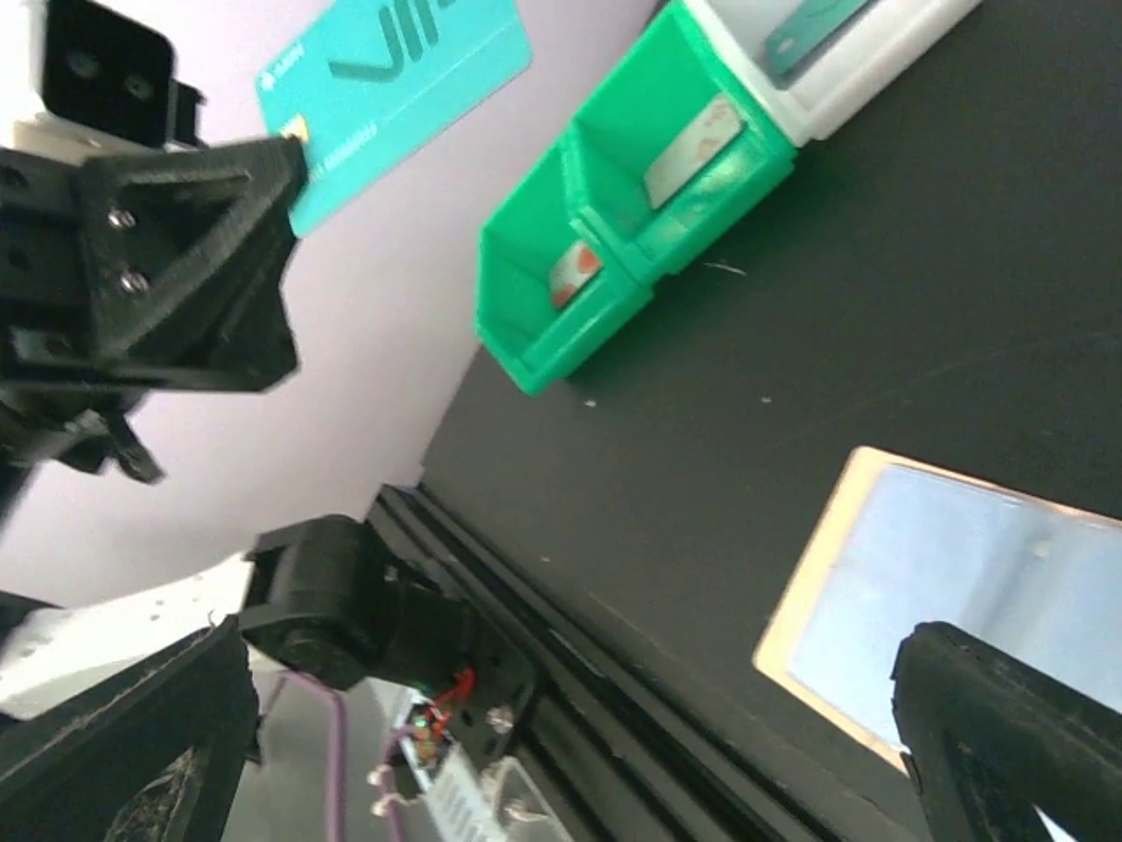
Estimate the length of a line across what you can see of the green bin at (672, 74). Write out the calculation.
True size ≈ 12.3 cm
Edges: (577, 225), (737, 83)
Size in pixels = √((737 − 577)² + (225 − 83)²) = 214 px
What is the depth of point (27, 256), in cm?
19.8
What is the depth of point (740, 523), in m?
0.33
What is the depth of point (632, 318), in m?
0.49
